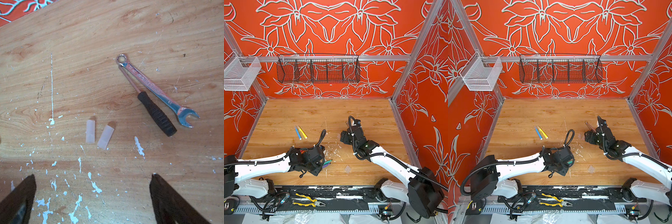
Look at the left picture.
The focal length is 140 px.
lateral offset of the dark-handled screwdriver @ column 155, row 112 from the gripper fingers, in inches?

With respect to the gripper tips, the lateral displacement of the dark-handled screwdriver @ column 155, row 112 is 3.7 in to the right.

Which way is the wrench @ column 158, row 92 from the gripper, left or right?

For alignment with the wrench @ column 158, row 92, the direction of travel is right.

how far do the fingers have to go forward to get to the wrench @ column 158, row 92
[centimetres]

The wrench @ column 158, row 92 lies ahead of the gripper tips, along the gripper axis, by 14.3 cm.

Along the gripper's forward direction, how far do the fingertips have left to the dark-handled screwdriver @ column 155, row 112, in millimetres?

For the fingertips to be even with the dark-handled screwdriver @ column 155, row 112, the arm must advance 110 mm.

